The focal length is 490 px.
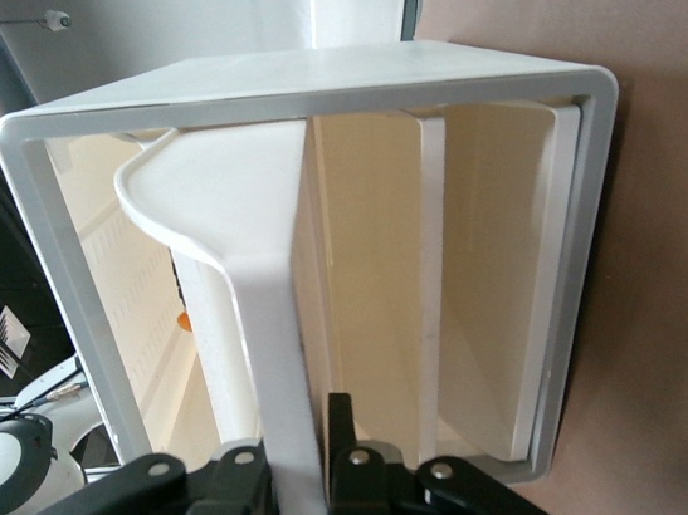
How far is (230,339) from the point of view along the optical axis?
279 millimetres

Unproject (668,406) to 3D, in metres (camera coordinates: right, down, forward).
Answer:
(0.148, 0.068, 0.220)

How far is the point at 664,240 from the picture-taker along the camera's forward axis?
0.22m

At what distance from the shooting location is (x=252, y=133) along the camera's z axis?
20.9 centimetres

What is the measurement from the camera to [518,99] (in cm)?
22.7

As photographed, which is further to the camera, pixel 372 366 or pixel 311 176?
pixel 372 366

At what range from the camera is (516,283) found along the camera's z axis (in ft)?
1.06

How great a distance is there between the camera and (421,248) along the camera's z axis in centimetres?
26.9

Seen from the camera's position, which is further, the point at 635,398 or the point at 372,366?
the point at 372,366

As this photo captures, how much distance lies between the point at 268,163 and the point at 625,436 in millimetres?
233

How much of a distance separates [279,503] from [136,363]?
0.781 feet

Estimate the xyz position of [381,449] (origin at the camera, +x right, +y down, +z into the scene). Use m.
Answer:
(0.010, 0.051, 0.130)

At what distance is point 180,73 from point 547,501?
1.366 ft

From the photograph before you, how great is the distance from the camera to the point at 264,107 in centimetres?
21.9

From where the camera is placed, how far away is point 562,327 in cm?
29.4

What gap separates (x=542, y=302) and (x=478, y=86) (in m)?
0.14

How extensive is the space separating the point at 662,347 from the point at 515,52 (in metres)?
0.24

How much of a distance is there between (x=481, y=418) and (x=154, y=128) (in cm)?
31.5

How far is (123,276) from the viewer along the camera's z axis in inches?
12.84

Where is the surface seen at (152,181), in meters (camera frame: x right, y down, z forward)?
(-0.059, -0.024, 0.151)

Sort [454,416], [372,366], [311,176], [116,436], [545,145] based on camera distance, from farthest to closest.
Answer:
1. [372,366]
2. [454,416]
3. [116,436]
4. [545,145]
5. [311,176]

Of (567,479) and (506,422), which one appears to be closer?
(567,479)

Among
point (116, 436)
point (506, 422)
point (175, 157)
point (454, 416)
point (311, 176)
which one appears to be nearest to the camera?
point (175, 157)
